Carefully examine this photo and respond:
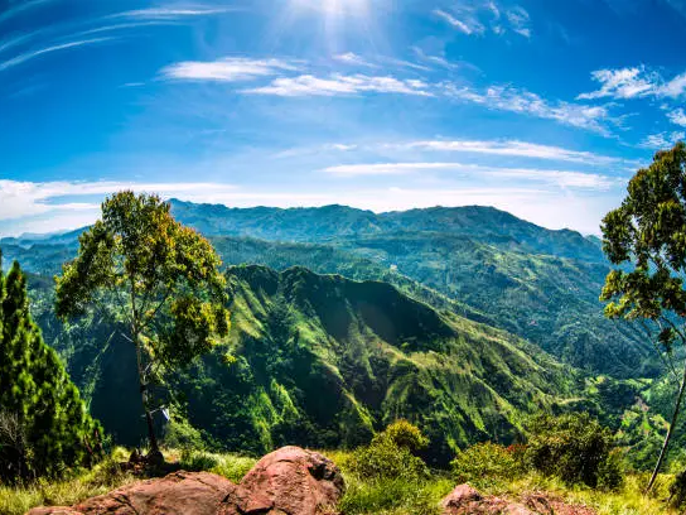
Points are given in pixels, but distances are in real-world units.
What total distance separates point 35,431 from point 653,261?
27448 millimetres

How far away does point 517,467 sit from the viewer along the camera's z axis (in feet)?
66.0

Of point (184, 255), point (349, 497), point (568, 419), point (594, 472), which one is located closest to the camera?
point (349, 497)

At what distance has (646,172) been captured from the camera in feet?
56.8

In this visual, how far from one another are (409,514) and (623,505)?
6.12 m

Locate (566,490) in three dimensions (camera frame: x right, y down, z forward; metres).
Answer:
(7.41, 7.70, 12.56)

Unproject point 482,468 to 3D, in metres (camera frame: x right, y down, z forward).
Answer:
(6.87, 10.40, 18.76)

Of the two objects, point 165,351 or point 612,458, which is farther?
point 165,351

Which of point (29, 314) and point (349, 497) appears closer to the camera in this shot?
point (349, 497)

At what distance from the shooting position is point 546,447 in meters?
22.8

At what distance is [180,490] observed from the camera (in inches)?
410

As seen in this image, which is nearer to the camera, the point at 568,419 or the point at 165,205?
the point at 165,205

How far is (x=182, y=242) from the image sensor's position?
71.5 feet

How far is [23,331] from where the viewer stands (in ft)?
53.9

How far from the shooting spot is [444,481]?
14.5 m

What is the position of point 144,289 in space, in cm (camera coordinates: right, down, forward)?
(-1136, 184, 2215)

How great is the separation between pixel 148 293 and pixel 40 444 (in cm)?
912

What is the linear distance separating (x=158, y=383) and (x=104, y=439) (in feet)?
15.6

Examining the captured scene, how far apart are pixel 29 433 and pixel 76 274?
9179mm

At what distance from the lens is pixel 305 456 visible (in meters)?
13.7

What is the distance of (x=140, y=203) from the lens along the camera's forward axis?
22120 millimetres

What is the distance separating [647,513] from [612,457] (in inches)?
273

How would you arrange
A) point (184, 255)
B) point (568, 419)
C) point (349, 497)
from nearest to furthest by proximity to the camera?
point (349, 497) < point (184, 255) < point (568, 419)
